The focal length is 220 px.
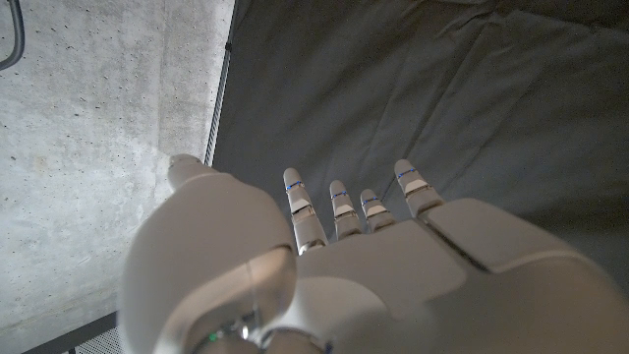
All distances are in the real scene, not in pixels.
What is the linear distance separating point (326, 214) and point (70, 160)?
2.806ft

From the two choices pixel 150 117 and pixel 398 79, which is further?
pixel 150 117

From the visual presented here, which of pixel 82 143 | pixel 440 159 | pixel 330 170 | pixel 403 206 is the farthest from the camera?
pixel 82 143

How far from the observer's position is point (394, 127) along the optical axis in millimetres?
485

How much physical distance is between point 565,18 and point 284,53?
1.870 ft

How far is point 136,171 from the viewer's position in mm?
874

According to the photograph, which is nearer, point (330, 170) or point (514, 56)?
point (514, 56)

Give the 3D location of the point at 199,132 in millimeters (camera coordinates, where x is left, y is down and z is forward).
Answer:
(496, -208, 981)

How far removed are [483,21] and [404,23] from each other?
5.16 inches

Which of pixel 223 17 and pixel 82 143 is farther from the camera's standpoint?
pixel 223 17

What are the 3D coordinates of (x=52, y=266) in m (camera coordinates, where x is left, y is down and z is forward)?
(0.975, 0.293, 0.830)

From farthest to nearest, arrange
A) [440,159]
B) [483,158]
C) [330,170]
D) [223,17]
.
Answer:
[223,17] → [330,170] → [440,159] → [483,158]

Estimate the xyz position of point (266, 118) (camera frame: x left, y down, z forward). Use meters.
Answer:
(0.146, -0.201, 0.745)

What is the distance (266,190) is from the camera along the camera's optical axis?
813 millimetres

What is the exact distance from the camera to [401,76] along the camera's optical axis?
1.499 feet

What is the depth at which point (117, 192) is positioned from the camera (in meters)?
0.863

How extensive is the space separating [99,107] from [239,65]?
46.5cm

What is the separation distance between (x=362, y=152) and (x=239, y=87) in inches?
21.43

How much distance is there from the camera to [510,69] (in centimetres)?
35.5

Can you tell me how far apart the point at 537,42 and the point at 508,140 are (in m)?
0.135

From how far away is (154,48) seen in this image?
0.734m

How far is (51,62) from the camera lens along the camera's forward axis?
1.963 feet

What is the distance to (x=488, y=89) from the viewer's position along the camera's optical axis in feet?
1.235
